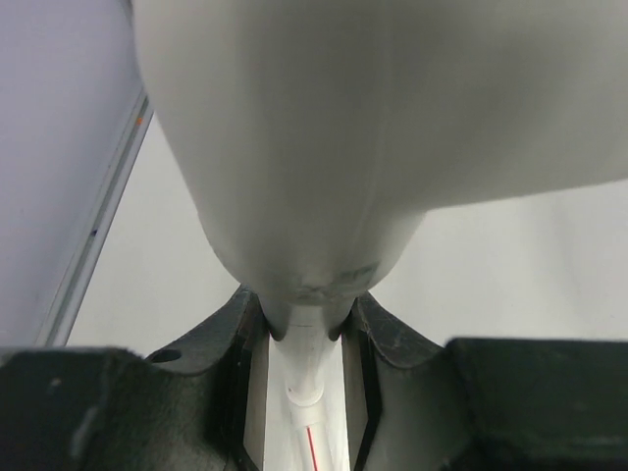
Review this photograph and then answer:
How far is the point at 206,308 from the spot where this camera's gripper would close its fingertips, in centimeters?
29.4

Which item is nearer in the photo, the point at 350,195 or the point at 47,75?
the point at 350,195

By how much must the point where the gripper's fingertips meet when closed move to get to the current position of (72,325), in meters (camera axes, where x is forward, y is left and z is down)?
(0.255, 0.254, 0.075)

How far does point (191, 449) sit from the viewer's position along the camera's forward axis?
5.7 centimetres

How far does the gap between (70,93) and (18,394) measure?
52.4cm

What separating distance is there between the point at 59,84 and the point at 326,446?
1.555 feet

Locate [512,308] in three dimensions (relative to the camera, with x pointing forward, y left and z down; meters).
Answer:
(0.418, -0.216, 0.077)

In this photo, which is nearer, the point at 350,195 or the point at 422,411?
the point at 422,411

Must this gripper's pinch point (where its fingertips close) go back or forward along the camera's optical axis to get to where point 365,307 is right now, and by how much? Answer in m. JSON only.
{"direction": "back", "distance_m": 0.044}

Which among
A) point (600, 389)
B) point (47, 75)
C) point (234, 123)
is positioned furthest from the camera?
point (47, 75)

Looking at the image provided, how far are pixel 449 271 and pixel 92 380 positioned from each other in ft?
1.442

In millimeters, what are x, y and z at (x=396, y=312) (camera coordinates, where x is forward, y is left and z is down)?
(416, -88, 81)

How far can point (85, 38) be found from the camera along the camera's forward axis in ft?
1.501

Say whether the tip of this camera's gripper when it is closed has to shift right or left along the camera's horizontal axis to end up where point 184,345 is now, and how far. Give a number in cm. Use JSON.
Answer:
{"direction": "left", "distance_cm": 2.4}

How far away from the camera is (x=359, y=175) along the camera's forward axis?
0.067 meters

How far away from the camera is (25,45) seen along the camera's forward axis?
0.378 metres

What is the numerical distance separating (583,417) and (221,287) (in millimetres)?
416

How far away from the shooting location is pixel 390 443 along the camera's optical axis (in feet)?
0.217

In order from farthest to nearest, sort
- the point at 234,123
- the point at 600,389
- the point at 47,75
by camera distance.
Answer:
the point at 47,75
the point at 234,123
the point at 600,389

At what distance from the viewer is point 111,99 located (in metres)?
0.525

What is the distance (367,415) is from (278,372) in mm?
333

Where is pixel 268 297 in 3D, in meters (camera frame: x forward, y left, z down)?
(0.102, 0.012, 0.016)

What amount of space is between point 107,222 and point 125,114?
17.8cm

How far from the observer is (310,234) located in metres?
0.079

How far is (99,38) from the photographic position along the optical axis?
48.3 centimetres

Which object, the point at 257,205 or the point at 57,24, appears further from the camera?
the point at 57,24

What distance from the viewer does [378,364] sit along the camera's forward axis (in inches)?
2.70
